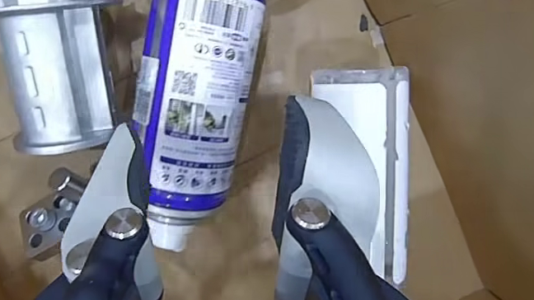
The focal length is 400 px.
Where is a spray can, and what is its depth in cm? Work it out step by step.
Location: (206, 11)
Edges: (136, 96), (244, 117)
Apparent size = sqrt((244 - 136)**2 + (117 - 96)**2) = 110 px
Real size ~ 4.1 cm
Depth = focal length * real size / apparent size = 400 * 4.1 / 110 = 14.9 cm
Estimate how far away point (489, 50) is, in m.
0.111
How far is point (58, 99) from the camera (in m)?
0.146
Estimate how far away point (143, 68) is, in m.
0.148
